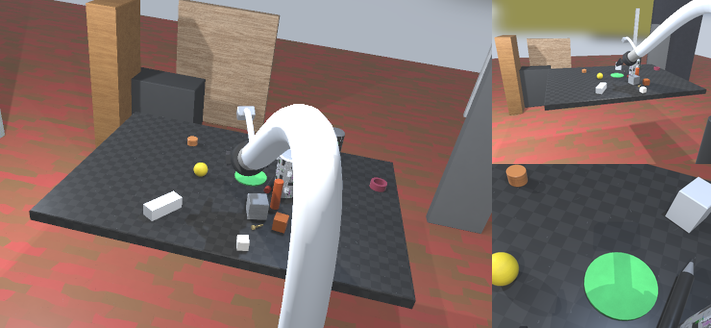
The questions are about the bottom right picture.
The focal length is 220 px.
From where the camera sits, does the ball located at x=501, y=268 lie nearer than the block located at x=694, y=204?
Yes.
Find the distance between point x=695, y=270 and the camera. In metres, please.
0.304 m.
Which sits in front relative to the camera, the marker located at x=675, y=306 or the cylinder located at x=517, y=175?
The marker.
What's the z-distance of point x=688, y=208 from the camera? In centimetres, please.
31.9 cm.
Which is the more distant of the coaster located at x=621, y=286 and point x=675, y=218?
Point x=675, y=218.
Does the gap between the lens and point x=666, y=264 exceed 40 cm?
No.
